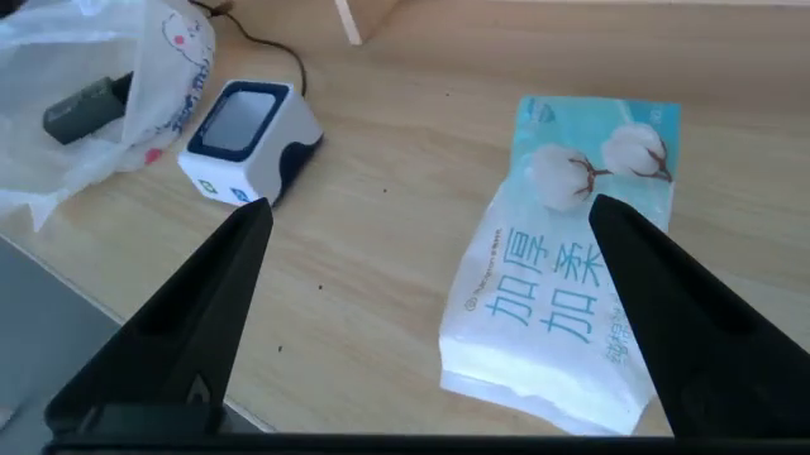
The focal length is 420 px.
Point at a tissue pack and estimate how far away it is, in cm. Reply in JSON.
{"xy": [544, 303], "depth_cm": 22.0}
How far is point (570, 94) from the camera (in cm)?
35.9
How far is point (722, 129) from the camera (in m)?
0.303
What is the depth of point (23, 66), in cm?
54.6
